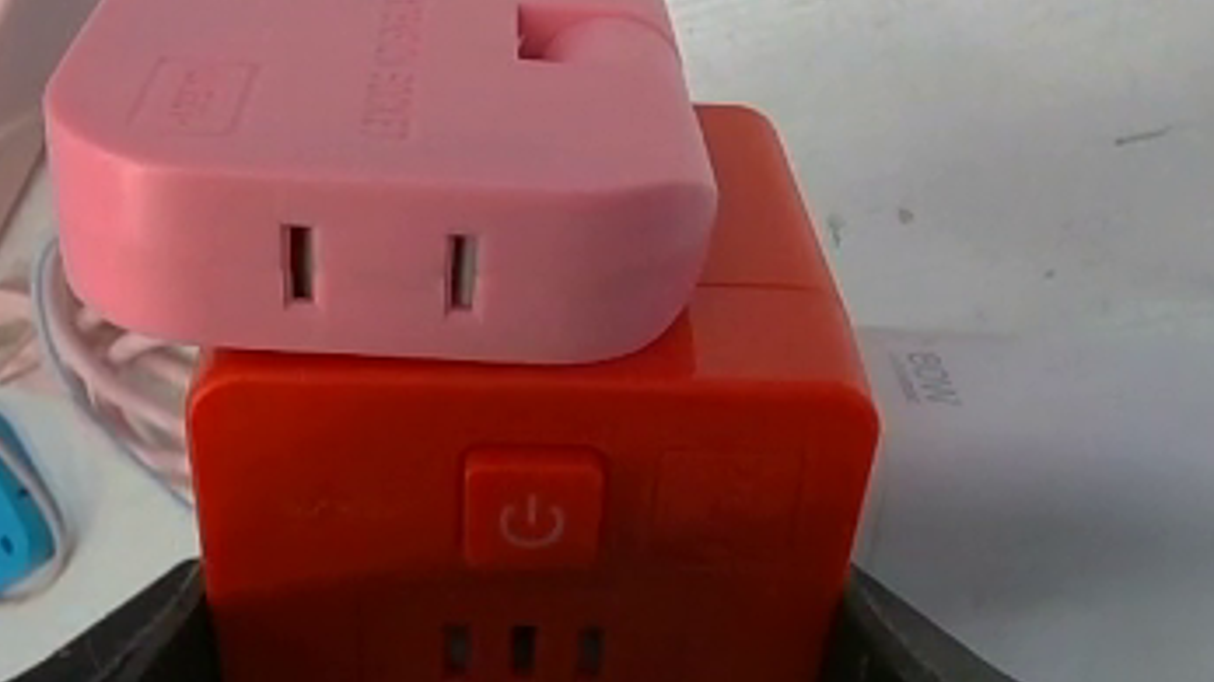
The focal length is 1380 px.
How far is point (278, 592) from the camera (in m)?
0.125
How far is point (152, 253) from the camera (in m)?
0.106
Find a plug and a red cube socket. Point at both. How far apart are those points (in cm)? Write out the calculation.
Plug: pixel (348, 131), depth ≈ 10.8 cm
Red cube socket: pixel (526, 599), depth ≈ 12.6 cm
Gap across the image ≈ 4.1 cm
Depth gap = 12.6 - 10.8 = 1.8 cm
Distance = √(gap across the image² + depth gap²) = √(4.1² + 1.8²) = 4.5 cm
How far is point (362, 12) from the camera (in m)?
0.126
